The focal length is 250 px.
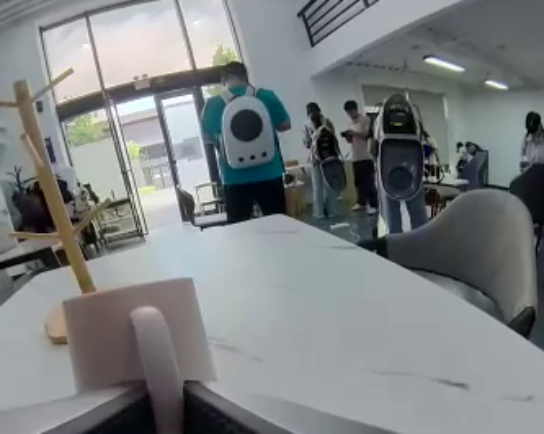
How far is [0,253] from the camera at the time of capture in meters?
0.945

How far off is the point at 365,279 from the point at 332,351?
5.22 inches

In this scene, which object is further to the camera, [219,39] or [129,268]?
[219,39]

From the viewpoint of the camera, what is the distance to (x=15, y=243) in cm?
107.4

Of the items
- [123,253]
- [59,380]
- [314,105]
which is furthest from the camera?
[314,105]

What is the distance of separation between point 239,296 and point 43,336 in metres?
0.277

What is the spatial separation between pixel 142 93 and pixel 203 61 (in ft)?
3.986

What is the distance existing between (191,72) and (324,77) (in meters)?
2.354

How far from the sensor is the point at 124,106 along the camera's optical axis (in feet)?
12.001

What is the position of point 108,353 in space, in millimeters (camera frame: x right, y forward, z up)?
(-71, 83, -62)

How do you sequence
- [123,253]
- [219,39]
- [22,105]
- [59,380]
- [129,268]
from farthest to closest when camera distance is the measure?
[219,39], [123,253], [129,268], [22,105], [59,380]

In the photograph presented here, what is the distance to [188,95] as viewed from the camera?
4155 mm

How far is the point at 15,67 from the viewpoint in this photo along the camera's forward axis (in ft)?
8.054

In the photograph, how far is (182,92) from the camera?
408.2 centimetres

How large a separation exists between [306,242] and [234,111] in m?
1.199

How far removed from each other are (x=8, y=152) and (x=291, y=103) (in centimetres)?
496.2

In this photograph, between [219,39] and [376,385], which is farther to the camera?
[219,39]

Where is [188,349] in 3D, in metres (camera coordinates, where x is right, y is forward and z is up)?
(-0.036, 0.099, -0.062)

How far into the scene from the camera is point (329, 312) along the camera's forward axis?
0.819 ft

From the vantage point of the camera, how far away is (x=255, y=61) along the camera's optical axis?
414.3 centimetres

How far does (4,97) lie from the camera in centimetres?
242.6

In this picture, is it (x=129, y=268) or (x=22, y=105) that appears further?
(x=129, y=268)

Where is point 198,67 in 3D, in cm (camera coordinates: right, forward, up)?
(-109.4, 404.7, 268.3)
